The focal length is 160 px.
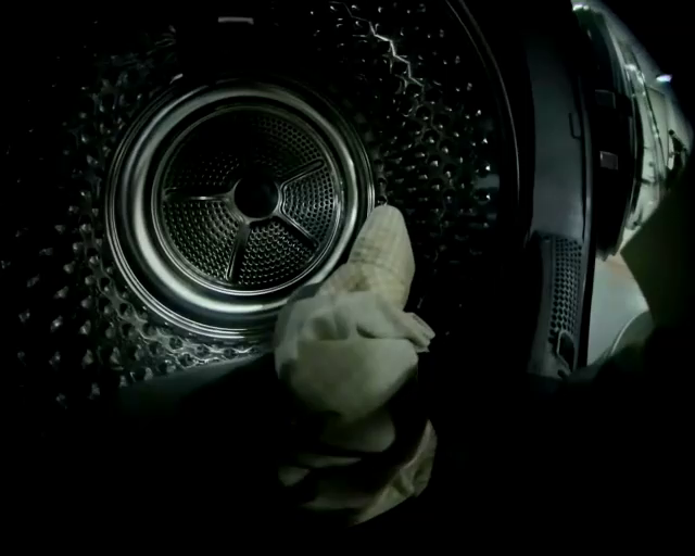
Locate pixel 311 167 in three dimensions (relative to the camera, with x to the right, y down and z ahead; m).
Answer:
(-0.086, -0.258, 0.338)

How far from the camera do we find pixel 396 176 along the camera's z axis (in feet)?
1.154

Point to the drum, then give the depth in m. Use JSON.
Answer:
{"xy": [255, 196], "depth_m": 0.287}

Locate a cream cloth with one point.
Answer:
(351,353)

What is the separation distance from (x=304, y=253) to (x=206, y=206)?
23.1 cm

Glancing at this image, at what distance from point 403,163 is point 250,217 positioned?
14.02 inches

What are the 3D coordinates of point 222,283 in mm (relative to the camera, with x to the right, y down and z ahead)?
(-257, 14, 287)

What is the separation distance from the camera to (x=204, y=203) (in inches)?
9.17

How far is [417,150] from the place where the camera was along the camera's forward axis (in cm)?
28.0

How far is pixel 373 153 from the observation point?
1.165 feet

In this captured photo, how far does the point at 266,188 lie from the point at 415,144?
0.326 m

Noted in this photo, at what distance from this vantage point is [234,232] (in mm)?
282

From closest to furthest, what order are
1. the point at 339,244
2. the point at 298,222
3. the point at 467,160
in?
the point at 467,160 < the point at 298,222 < the point at 339,244

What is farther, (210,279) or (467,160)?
(210,279)

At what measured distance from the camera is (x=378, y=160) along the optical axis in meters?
0.359

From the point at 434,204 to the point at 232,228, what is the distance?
0.415 m

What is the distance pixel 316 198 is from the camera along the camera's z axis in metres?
0.368

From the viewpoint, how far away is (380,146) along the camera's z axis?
1.083ft

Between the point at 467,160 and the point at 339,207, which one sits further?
the point at 339,207
